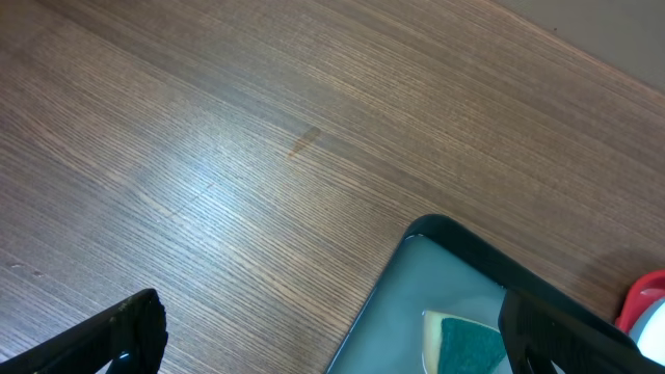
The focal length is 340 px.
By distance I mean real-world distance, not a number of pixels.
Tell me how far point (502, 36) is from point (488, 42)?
1.9 cm

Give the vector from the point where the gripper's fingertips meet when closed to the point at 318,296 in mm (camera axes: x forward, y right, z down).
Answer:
(161, -10, 49)

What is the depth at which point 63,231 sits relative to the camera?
251mm

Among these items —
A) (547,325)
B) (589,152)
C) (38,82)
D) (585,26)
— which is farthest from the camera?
(585,26)

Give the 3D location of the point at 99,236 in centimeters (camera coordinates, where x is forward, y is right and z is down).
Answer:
(25.3, -17.7, 3.7)

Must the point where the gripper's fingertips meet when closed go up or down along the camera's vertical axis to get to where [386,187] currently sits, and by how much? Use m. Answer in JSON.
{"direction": "up", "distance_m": 0.034}

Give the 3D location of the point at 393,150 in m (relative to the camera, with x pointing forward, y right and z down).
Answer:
(0.301, 0.053, -0.033)

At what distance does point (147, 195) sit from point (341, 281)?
167 millimetres

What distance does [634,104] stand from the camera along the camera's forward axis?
34.7cm

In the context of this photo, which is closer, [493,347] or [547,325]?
[547,325]

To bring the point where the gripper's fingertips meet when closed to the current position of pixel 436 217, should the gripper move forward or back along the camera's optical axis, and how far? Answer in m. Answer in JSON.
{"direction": "forward", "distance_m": 0.146}

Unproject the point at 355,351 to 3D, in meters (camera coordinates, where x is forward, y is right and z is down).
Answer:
(0.244, 0.016, 0.119)

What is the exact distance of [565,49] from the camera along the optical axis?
1.185 ft

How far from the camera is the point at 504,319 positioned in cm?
9.3

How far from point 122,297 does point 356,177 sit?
0.200 metres

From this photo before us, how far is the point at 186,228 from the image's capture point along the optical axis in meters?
0.262

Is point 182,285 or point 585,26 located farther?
point 585,26

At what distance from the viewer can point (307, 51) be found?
1.064 feet

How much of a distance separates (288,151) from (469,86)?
0.191m

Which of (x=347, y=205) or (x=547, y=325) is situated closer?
(x=547, y=325)

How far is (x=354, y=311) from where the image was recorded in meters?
0.256

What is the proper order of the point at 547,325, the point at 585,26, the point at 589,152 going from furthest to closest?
the point at 585,26, the point at 589,152, the point at 547,325

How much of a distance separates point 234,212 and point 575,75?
0.370m

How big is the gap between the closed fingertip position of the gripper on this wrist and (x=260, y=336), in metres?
0.174

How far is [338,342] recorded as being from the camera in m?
0.247

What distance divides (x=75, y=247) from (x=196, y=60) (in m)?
0.184

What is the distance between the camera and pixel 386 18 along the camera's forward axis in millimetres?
347
